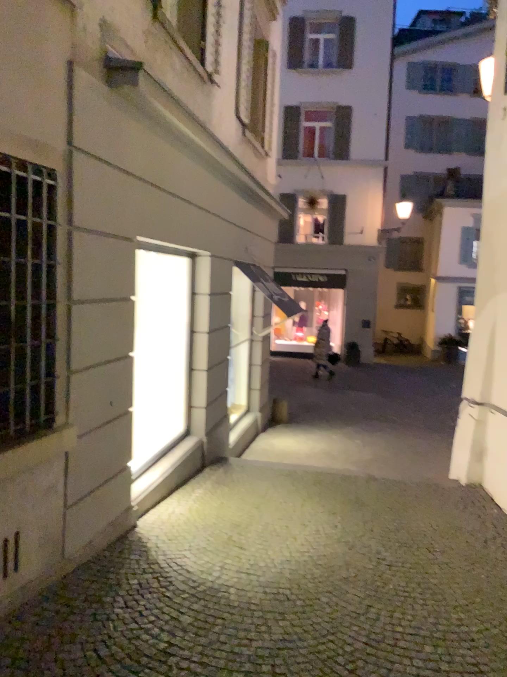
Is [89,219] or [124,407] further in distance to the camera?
[124,407]

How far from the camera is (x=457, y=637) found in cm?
297

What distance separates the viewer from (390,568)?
148 inches

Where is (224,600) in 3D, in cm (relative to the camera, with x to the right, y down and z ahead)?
(-16, 153, 321)

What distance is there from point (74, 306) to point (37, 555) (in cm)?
134

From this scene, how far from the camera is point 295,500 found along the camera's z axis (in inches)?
196

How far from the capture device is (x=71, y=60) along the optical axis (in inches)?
117

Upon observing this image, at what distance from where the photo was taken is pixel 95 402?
3.43 meters

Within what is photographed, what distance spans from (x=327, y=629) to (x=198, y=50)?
4.50 meters

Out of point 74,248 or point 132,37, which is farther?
point 132,37

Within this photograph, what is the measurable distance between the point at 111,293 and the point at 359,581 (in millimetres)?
2402

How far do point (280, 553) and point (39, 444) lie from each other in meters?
1.91

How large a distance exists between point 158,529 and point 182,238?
7.57 ft

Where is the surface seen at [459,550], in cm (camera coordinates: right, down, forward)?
(153, 161, 414)

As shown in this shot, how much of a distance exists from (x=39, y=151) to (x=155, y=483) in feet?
9.62

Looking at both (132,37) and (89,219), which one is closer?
(89,219)

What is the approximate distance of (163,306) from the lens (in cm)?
467

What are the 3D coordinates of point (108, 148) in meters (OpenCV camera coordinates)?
(-0.86, -1.09, 3.36)

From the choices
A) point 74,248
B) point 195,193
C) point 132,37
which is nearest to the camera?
point 74,248

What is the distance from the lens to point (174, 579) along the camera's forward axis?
339 centimetres

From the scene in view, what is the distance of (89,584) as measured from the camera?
318 centimetres

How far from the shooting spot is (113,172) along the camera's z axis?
3455 mm

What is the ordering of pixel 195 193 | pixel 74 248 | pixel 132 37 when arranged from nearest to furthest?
pixel 74 248 → pixel 132 37 → pixel 195 193
